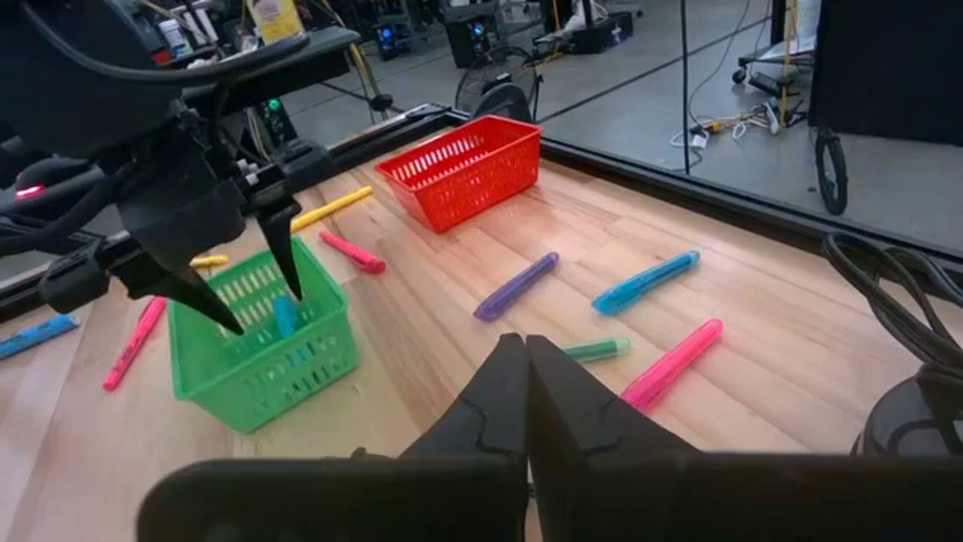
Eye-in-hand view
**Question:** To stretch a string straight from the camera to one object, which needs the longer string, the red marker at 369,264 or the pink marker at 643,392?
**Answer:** The red marker.

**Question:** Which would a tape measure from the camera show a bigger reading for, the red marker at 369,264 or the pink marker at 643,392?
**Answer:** The red marker.

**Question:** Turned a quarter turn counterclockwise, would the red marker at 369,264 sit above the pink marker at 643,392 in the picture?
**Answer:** No.

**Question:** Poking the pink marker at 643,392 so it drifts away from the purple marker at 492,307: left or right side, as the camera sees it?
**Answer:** Left.

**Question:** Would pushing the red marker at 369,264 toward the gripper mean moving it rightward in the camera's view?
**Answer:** Yes.

